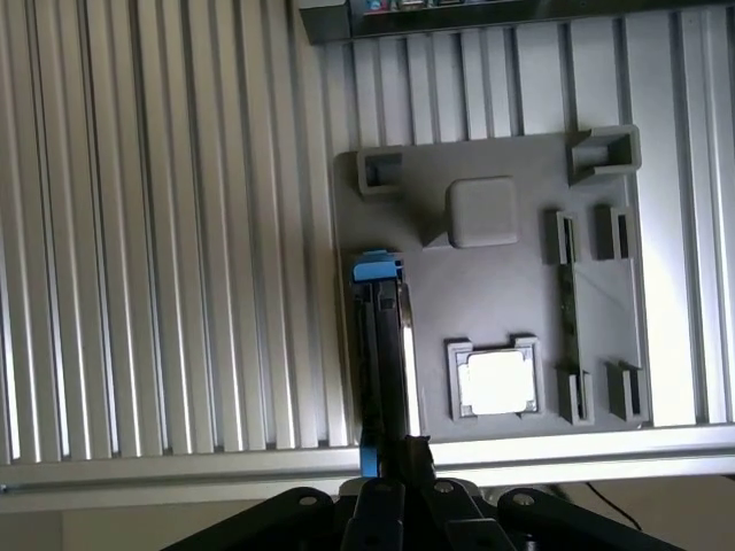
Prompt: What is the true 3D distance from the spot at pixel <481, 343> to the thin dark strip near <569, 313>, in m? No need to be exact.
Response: 0.06

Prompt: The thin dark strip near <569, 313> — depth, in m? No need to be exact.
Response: 0.31

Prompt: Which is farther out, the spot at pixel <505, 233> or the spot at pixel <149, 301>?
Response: spot at pixel <149, 301>

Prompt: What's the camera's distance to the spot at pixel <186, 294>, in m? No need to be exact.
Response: 0.34

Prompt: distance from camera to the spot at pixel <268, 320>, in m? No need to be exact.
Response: 0.34

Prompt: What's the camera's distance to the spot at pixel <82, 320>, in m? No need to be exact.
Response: 0.34

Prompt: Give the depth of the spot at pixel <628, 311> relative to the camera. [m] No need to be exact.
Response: 0.32

